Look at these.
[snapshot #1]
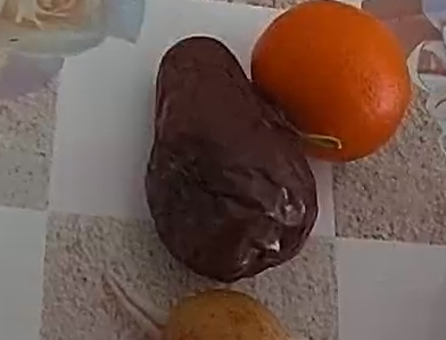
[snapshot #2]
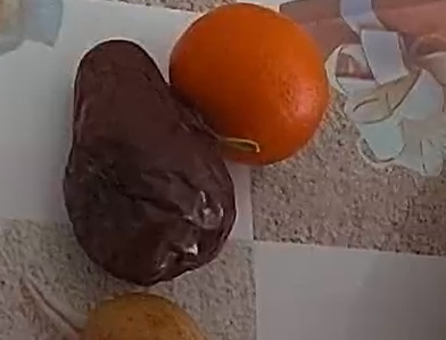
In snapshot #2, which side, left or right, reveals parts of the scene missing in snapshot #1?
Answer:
right
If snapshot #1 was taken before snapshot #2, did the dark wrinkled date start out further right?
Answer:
yes
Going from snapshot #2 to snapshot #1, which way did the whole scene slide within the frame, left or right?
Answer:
right
